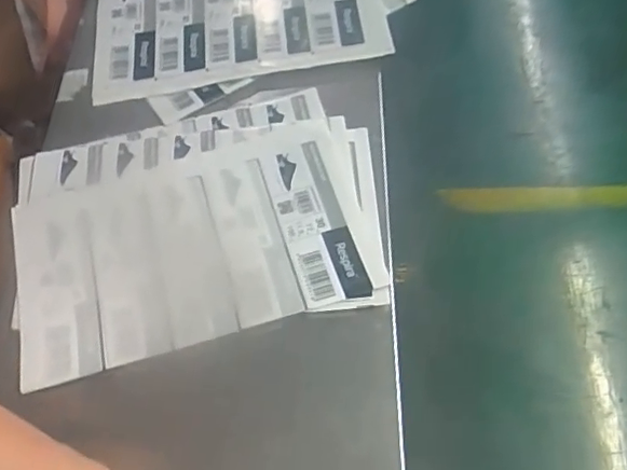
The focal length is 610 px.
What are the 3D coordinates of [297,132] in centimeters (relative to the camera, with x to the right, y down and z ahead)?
(-1.2, -7.6, 44.8)

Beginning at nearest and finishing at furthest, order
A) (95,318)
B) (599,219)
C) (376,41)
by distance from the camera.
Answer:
(95,318)
(599,219)
(376,41)

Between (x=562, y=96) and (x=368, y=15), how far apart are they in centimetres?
16.7

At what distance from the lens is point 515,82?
0.493 m

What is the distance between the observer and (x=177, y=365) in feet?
1.200

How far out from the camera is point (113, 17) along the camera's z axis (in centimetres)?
52.3

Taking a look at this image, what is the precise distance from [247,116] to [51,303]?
195mm

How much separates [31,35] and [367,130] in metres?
0.533

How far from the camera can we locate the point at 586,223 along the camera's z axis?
0.431 metres

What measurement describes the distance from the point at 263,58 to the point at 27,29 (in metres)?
0.442

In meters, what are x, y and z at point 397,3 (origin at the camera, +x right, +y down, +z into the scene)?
(0.070, -0.194, 0.515)

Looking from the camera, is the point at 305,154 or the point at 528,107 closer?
the point at 305,154

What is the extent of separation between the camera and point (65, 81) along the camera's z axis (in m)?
0.503

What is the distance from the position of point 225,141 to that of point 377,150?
0.367 ft

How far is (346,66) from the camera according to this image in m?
0.479

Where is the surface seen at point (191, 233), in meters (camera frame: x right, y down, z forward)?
(-0.084, -0.001, 0.414)

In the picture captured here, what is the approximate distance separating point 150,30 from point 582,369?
420 mm

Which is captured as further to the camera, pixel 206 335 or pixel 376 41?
pixel 376 41

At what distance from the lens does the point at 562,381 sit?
37.8cm

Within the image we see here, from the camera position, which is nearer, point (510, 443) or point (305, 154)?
point (510, 443)

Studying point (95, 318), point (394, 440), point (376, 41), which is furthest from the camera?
point (376, 41)

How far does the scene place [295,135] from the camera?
1.466ft

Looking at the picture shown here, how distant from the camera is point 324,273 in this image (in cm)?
39.4
